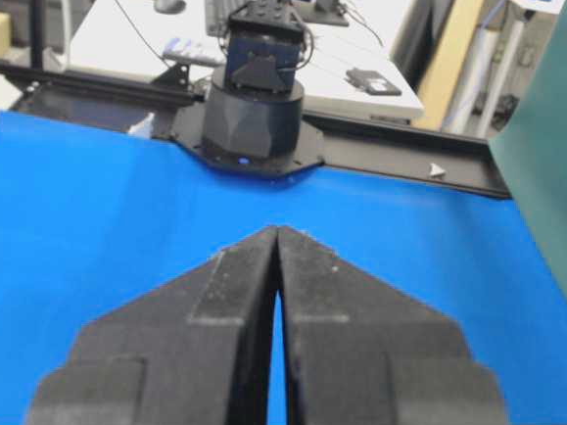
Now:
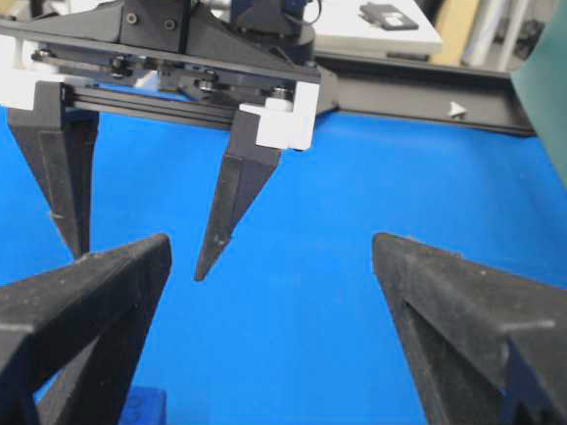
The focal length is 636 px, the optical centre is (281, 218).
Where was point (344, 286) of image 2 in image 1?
hidden
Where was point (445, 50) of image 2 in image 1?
[426, 115]
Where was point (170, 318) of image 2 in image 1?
hidden
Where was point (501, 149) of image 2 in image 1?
[478, 209]
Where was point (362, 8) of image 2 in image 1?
[348, 73]
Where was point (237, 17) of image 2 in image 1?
[232, 73]
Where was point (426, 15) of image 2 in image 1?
[409, 83]
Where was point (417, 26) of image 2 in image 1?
[400, 93]
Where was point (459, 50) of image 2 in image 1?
[439, 119]
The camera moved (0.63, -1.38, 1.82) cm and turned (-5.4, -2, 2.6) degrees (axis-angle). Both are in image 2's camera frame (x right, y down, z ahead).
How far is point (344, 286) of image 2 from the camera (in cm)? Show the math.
Same point in image 1: hidden, so can't triangulate
Depth by eye ≈ 56.4 cm
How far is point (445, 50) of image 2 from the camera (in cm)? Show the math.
Same point in image 1: (426, 115)
Lens distortion: small
Corrected for the turn = (426, 115) rotated by (5.4, 2, -2.6) degrees = (446, 44)
Disparity in y = 44 − 50 = -6 px, too small to triangulate
Depth by eye ≈ 234.1 cm
